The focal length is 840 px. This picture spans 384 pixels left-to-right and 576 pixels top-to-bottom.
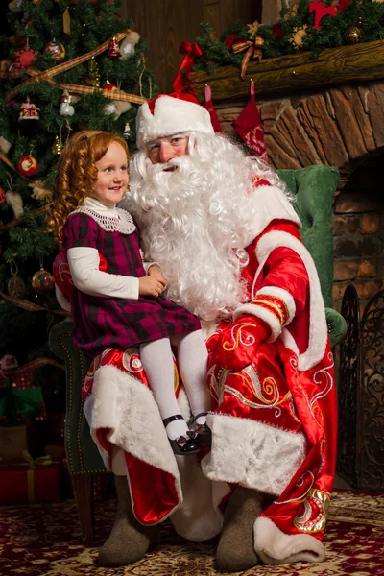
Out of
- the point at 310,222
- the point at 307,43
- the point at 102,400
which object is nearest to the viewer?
the point at 102,400

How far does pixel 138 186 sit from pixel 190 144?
217 millimetres

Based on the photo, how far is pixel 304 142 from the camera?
154 inches

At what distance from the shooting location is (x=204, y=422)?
2422 mm

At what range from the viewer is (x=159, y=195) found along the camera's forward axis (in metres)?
2.63

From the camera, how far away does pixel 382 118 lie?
12.1 feet

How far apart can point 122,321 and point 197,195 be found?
50cm

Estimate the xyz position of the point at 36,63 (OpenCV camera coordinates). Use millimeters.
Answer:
(-654, -946, 3531)

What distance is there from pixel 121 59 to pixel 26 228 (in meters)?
0.88

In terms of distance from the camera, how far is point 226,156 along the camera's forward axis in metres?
2.74

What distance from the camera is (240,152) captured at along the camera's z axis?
283 centimetres

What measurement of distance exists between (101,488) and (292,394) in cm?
131

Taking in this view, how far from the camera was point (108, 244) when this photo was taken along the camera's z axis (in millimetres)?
2504

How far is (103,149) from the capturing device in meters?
2.51

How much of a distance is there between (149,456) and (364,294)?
2281 mm

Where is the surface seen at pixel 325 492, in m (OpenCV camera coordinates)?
(0.40, 0.61, 2.50)

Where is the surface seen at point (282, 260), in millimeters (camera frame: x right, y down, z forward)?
(273, -82, 2521)

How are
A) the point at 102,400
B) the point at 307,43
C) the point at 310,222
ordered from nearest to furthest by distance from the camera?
the point at 102,400, the point at 310,222, the point at 307,43

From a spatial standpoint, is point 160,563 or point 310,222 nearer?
point 160,563

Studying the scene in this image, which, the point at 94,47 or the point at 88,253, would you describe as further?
the point at 94,47

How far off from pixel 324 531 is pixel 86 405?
83 centimetres

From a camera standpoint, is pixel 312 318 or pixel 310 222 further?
pixel 310 222

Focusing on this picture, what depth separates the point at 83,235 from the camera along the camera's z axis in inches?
96.3
